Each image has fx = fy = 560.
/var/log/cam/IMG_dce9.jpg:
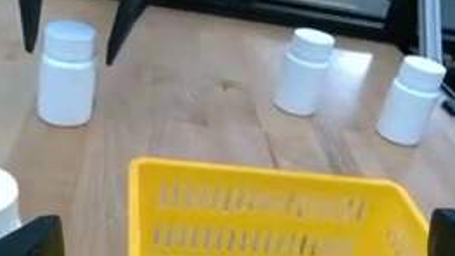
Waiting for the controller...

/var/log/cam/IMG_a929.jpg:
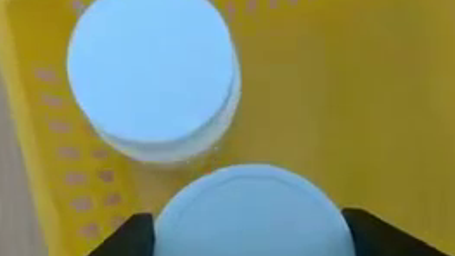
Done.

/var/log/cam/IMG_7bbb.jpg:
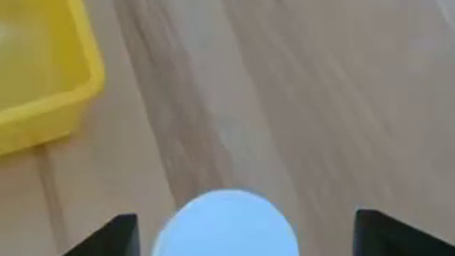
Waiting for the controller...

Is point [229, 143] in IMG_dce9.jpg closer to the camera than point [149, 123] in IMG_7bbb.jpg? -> no
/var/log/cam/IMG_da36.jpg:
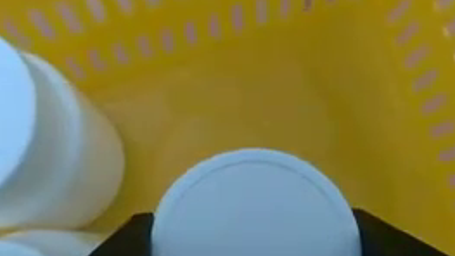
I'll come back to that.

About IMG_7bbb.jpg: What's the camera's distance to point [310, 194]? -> 21.7 centimeters
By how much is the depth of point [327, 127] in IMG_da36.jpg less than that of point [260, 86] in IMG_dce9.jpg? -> 38.2 centimeters
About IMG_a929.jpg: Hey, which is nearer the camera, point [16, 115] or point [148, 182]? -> point [16, 115]
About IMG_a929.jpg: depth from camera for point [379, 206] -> 18.2 centimeters
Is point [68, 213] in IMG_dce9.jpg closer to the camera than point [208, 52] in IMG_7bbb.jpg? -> no
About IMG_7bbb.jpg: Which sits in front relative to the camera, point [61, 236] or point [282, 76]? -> point [61, 236]
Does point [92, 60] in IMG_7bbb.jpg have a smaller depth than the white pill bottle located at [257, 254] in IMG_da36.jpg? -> no
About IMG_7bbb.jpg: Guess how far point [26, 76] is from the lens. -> 22.2 centimeters
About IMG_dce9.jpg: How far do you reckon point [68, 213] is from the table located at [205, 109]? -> 18.2 centimeters
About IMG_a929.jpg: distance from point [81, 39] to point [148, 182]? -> 7.4 centimeters
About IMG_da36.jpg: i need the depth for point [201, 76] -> 16.4 centimeters
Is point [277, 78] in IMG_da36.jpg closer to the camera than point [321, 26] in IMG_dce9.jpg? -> yes
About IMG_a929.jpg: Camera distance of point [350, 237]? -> 9.6 centimeters
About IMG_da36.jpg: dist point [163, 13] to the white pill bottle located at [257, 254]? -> 7.8 centimeters
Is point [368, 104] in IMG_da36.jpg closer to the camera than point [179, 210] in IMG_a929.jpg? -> no
